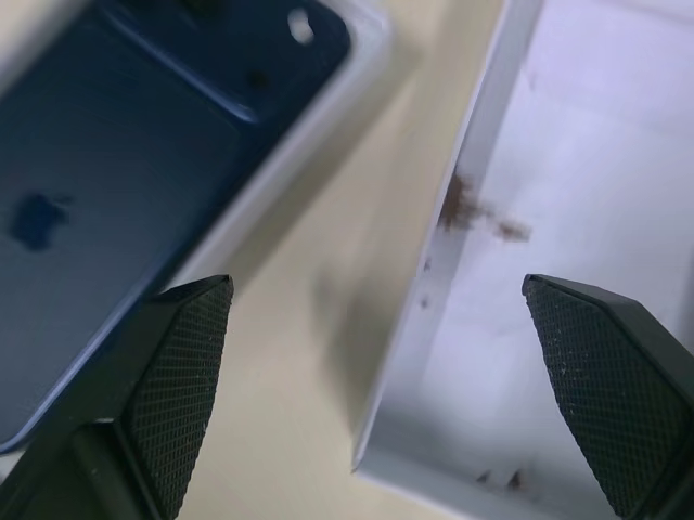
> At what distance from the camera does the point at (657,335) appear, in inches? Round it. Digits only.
3
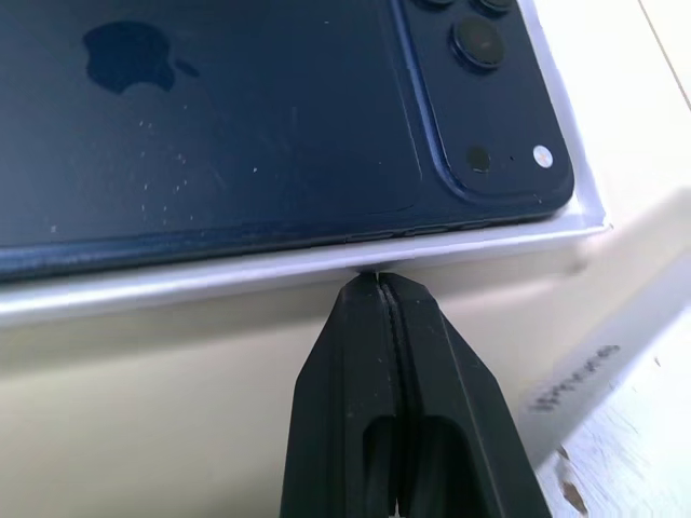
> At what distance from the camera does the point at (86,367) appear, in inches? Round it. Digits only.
3
